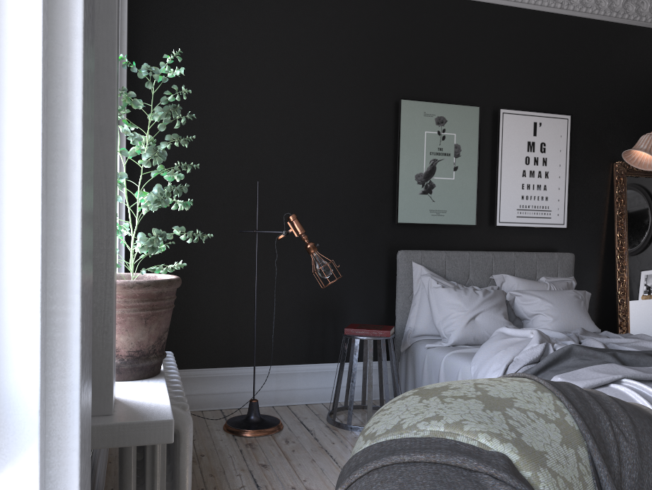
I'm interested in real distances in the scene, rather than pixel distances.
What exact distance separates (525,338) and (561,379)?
0.88 metres

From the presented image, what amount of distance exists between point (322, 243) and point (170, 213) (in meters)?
1.25

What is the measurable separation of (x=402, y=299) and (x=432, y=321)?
13.7 inches

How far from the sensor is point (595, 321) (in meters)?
6.07

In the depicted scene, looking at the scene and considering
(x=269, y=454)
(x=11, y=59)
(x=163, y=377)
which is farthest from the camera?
(x=269, y=454)

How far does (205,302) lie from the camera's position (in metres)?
4.98

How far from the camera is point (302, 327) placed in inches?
205

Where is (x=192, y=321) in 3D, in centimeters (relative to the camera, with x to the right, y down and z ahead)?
(-105, 60, 496)

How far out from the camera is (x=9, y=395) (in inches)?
22.5

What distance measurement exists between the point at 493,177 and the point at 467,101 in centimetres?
72

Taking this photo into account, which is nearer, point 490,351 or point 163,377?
point 163,377

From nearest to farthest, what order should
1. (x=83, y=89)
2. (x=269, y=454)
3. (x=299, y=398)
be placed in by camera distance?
(x=83, y=89)
(x=269, y=454)
(x=299, y=398)

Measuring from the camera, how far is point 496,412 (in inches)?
41.7

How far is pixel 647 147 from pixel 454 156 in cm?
161

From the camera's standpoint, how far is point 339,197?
528 centimetres

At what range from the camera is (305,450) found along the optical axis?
161 inches

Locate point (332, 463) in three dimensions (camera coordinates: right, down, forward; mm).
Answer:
(37, 1354, 3863)

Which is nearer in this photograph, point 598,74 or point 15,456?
point 15,456

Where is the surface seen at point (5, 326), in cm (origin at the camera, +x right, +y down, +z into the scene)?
(-29, 7, 57)

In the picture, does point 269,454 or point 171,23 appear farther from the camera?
point 171,23

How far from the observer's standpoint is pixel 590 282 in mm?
6047

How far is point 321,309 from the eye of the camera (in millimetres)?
5261

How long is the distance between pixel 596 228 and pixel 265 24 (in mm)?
3633
